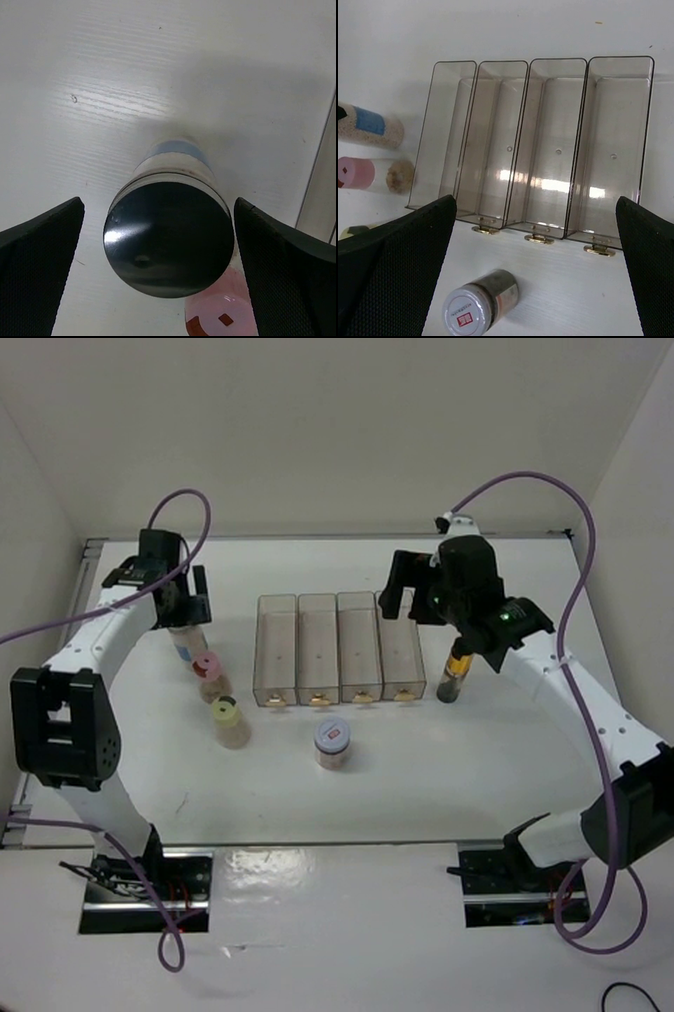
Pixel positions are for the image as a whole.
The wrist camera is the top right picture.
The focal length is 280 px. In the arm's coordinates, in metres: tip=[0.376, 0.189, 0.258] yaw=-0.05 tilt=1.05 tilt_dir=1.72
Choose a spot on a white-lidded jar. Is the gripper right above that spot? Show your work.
White-lidded jar: pixel (467, 311)
Going straight down, the gripper lands at: (601, 205)
Offset right in the picture ≈ -0.145 m
Offset up in the picture ≈ -0.125 m
Picture right, in the arm's axes = (cos(yaw), sin(yaw)) = (cos(-0.05), sin(-0.05)) = (0.999, -0.050)
Picture up, in the arm's axes = (-sin(yaw), cos(yaw)) = (0.050, 0.999)
Move = offset right × picture right + offset up × picture up = -0.145 × (0.999, -0.050) + (-0.125) × (0.050, 0.999) = (-0.151, -0.118) m
Goal = tip + move = (0.376, 0.189) + (-0.151, -0.118) = (0.225, 0.071) m
Length of the move = √((-0.151)² + (-0.118)²) = 0.192 m
Lined up (within 0.02 m)? 0.192 ≥ 0.02, so no
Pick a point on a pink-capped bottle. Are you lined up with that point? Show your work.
Pink-capped bottle: pixel (355, 172)
Going straight down, the gripper lands at: (601, 205)
Offset right in the picture ≈ -0.327 m
Offset up in the picture ≈ 0.043 m
Picture right, in the arm's axes = (cos(yaw), sin(yaw)) = (cos(-0.05), sin(-0.05)) = (0.999, -0.050)
Picture up, in the arm's axes = (-sin(yaw), cos(yaw)) = (0.050, 0.999)
Move = offset right × picture right + offset up × picture up = -0.327 × (0.999, -0.050) + 0.043 × (0.050, 0.999) = (-0.325, 0.059) m
Goal = tip + move = (0.376, 0.189) + (-0.325, 0.059) = (0.051, 0.248) m
Length of the move = √((-0.325)² + 0.059²) = 0.330 m
Lined up (within 0.02 m)? 0.330 ≥ 0.02, so no
